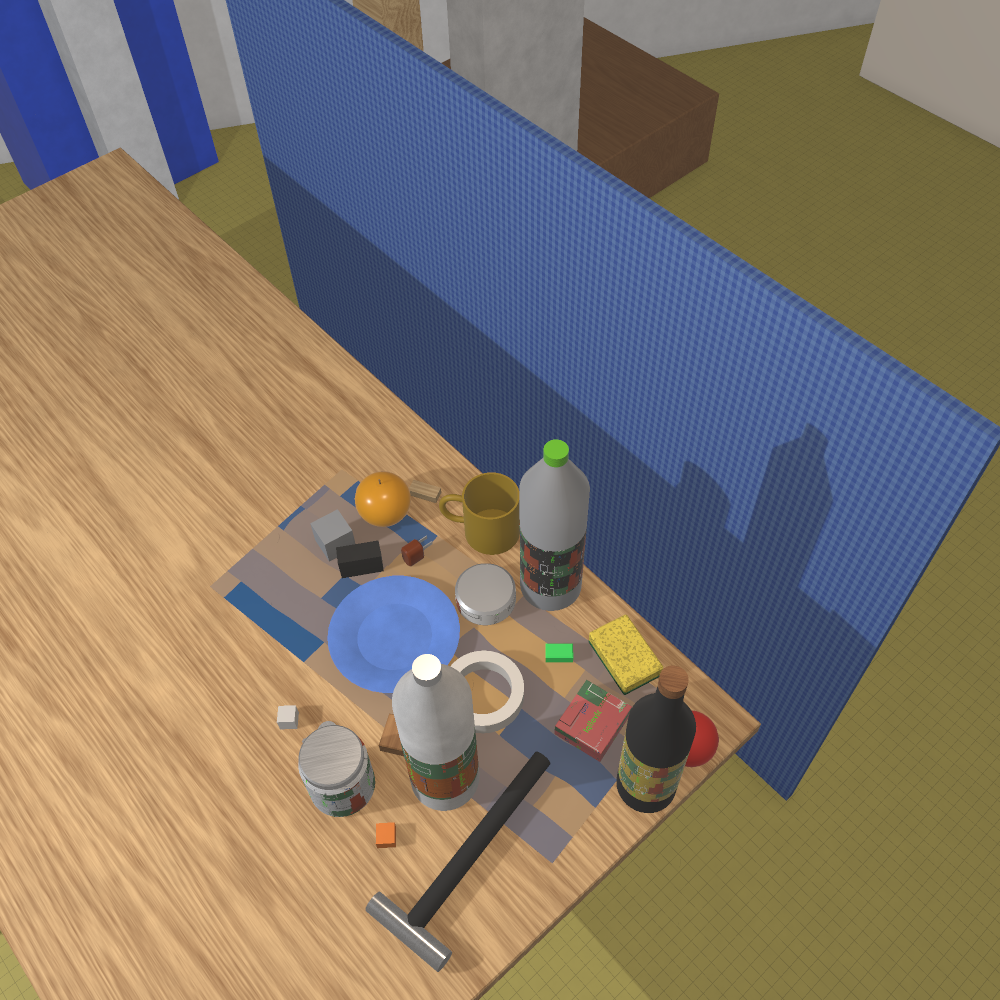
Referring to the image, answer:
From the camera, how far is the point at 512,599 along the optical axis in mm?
1445

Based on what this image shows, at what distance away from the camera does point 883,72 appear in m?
3.587

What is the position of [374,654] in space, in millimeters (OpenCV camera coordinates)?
(-172, 212, 1431)

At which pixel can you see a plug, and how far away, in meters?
(414, 551), 1.492 meters

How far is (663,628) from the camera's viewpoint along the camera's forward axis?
216.1cm

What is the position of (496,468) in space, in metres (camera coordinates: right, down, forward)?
(-0.008, -0.071, 2.360)

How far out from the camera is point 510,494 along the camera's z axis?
151.8 centimetres

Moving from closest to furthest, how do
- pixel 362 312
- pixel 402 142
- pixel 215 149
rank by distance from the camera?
1. pixel 402 142
2. pixel 362 312
3. pixel 215 149

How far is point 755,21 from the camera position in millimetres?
3740

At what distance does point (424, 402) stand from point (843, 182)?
173.1 cm

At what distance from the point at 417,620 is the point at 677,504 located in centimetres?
59.1

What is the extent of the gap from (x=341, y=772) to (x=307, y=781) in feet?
0.150

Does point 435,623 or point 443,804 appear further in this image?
point 435,623

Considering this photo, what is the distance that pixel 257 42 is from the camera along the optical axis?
207.9cm

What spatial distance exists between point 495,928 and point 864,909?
3.715 ft

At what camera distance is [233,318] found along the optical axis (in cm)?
182.0

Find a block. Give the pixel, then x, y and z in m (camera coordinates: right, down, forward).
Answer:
(385, 835), at (-0.140, 0.410, 1.274)

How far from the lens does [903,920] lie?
2032mm

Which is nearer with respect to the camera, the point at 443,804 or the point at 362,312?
the point at 443,804
